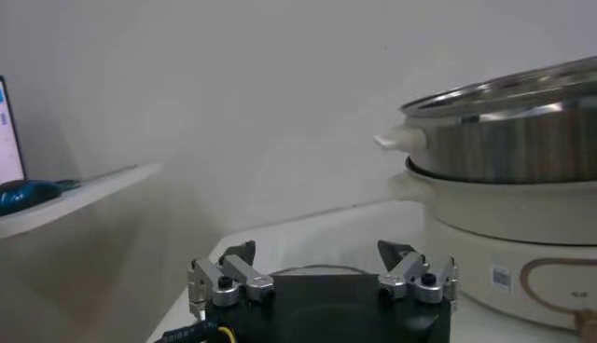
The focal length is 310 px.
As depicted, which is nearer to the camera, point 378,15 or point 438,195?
point 438,195

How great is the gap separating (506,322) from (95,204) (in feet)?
2.746

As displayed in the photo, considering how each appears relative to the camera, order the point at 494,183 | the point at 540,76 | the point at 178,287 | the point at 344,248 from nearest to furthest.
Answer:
the point at 494,183, the point at 540,76, the point at 344,248, the point at 178,287

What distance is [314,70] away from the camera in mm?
644

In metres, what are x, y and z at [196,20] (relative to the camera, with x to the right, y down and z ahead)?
(-0.214, -0.325, 0.639)

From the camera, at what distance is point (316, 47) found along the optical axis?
2.078ft

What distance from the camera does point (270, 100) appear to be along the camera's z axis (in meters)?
0.663

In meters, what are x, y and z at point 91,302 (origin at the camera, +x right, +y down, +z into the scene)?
(-0.555, 0.338, 0.818)

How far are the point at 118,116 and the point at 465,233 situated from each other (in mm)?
724

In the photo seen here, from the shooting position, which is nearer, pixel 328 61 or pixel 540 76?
pixel 540 76

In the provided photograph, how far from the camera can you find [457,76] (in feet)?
2.046

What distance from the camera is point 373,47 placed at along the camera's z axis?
625 mm

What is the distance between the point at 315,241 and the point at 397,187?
26.1 centimetres

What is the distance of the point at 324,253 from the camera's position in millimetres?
524

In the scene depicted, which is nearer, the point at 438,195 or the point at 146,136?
the point at 438,195

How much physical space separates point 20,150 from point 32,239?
0.923 feet

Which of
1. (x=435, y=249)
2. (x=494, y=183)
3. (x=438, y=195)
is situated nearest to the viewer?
(x=494, y=183)

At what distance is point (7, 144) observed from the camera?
0.631 meters

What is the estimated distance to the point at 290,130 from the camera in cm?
67.4

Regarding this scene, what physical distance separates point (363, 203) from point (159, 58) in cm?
54.8

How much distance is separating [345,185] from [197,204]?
13.84 inches

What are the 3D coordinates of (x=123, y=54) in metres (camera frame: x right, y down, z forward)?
(-0.381, -0.265, 0.664)

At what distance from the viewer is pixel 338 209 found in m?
0.705
